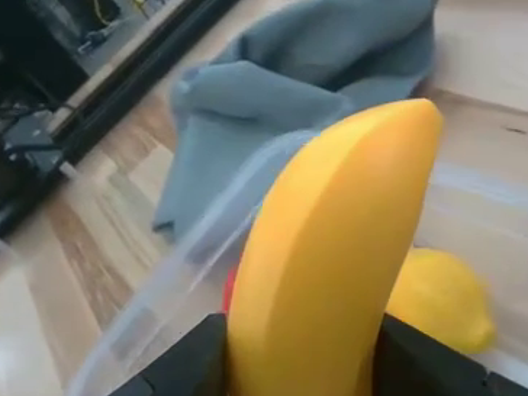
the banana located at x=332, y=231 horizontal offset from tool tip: 0.4 cm to the right
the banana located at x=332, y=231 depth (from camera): 8.3 cm
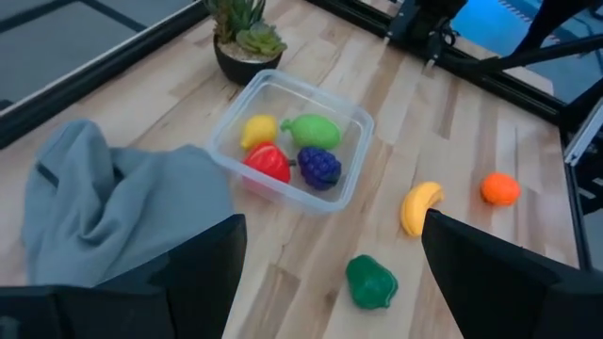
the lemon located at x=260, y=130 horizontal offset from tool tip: 6.7 cm to the left
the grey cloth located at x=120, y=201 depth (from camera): 26.3 cm
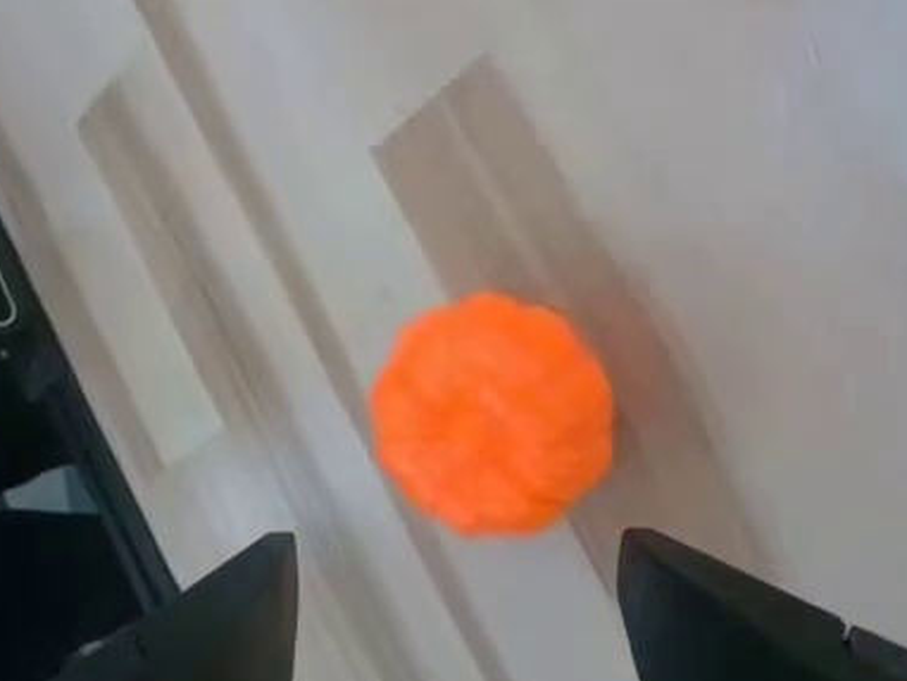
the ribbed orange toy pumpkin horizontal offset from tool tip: 1.0 cm to the right
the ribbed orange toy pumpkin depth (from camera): 15.4 cm
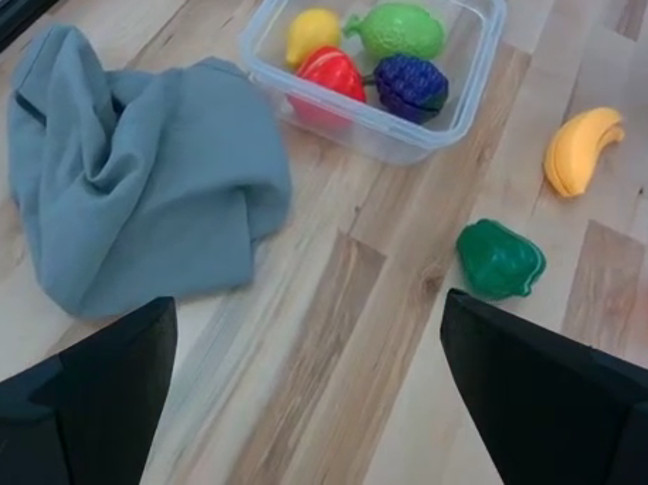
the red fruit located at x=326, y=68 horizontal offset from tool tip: 3.5 cm to the right
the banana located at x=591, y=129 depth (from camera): 36.2 cm
